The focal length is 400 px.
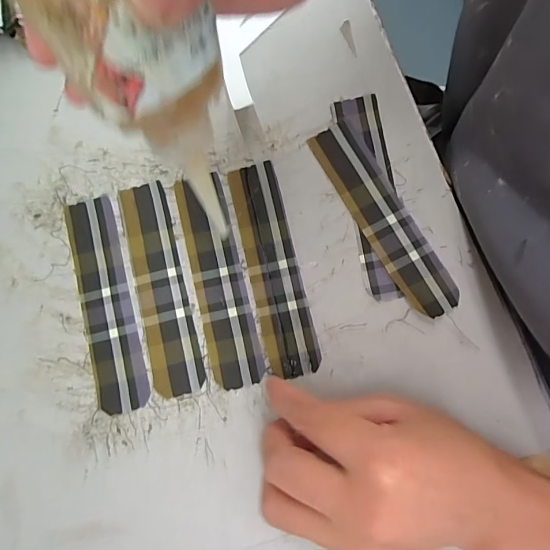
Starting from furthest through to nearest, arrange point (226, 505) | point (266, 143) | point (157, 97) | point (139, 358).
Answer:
point (266, 143)
point (139, 358)
point (226, 505)
point (157, 97)

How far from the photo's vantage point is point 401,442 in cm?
17.5

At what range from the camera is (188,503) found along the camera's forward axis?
0.762 feet

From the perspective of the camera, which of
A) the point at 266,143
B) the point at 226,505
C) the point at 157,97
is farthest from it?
the point at 266,143

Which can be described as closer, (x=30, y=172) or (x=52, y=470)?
(x=52, y=470)

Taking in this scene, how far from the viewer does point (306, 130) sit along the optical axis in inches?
11.08

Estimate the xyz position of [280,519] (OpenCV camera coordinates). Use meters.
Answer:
(0.003, 0.115, 0.189)

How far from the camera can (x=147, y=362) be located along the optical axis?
0.829ft

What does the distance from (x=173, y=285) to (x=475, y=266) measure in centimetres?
19.4

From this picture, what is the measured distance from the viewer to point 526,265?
199 mm

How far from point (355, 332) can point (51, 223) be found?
0.216m

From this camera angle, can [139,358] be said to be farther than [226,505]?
Yes

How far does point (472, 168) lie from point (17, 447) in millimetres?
327

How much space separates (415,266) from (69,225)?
232mm

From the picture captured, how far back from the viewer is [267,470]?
7.40 inches

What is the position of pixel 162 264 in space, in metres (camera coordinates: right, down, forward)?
(-0.074, -0.007, 0.265)

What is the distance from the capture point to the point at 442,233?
261 millimetres

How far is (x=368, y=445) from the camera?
0.568 feet

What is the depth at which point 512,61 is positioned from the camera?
19.4 cm

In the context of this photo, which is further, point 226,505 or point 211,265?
point 211,265

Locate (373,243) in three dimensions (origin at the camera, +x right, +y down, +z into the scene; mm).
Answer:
(64, -20, 261)

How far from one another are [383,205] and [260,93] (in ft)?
0.391

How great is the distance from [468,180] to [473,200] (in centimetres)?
1.5
